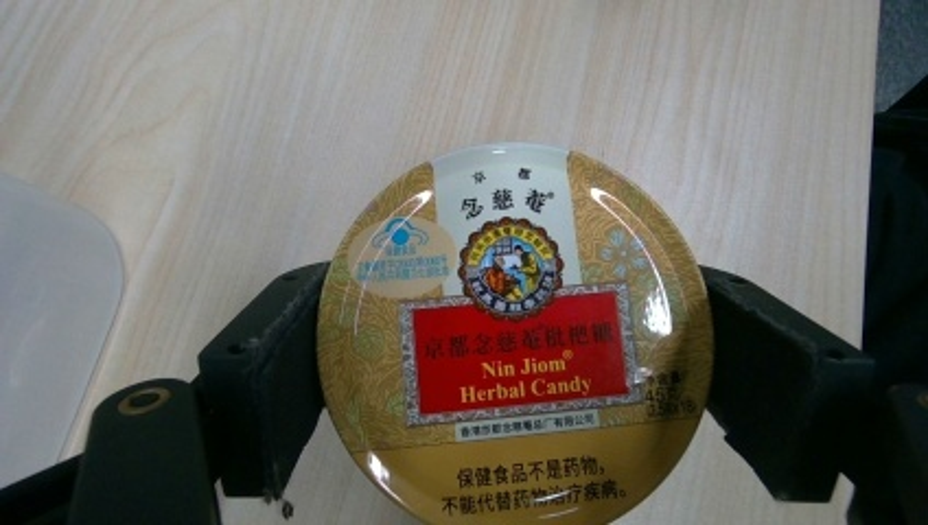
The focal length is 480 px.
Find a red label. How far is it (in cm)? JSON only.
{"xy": [493, 364], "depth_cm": 8.0}
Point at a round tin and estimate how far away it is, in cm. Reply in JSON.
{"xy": [517, 322], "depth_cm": 8.0}
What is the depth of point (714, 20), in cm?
17.6
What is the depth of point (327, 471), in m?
0.138
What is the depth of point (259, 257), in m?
0.150
